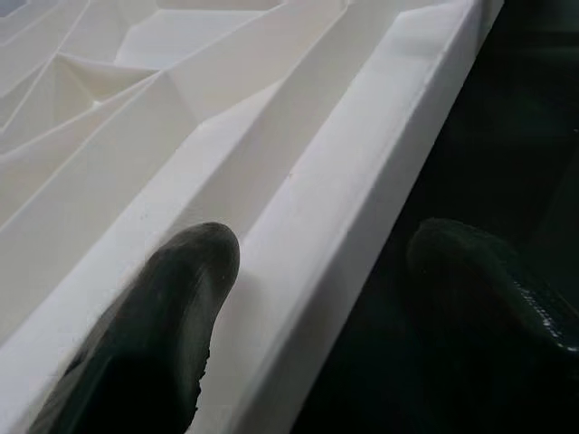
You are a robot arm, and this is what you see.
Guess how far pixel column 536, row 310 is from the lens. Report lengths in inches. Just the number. 2.3
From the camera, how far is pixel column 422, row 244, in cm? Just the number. 9.3
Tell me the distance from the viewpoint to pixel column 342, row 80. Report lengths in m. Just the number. 0.165
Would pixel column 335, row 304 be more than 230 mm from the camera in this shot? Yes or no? No
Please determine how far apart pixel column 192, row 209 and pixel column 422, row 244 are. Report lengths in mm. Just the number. 78
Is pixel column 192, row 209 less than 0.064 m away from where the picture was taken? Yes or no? No
